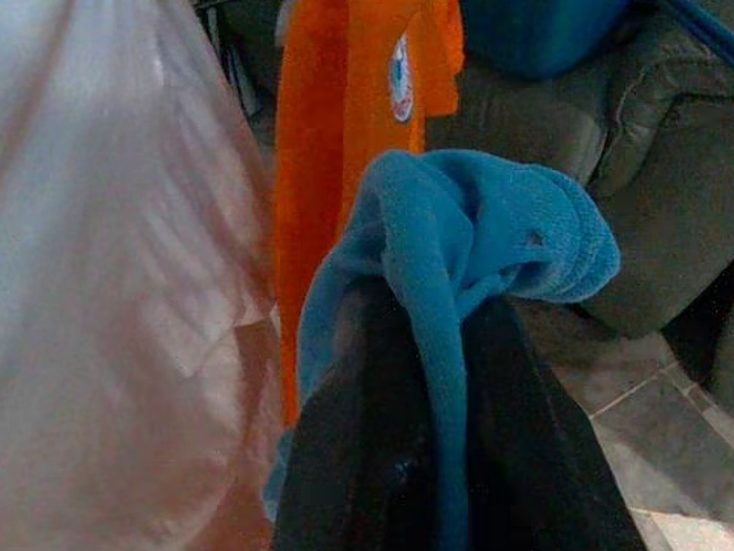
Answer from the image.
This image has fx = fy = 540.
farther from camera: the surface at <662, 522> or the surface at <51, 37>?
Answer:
The surface at <662, 522>.
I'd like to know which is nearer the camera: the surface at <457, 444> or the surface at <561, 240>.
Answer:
The surface at <457, 444>.
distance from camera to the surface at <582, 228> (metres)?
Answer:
~0.089 m.
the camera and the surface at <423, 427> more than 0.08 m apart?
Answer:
No.
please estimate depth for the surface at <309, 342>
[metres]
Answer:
~0.105 m.
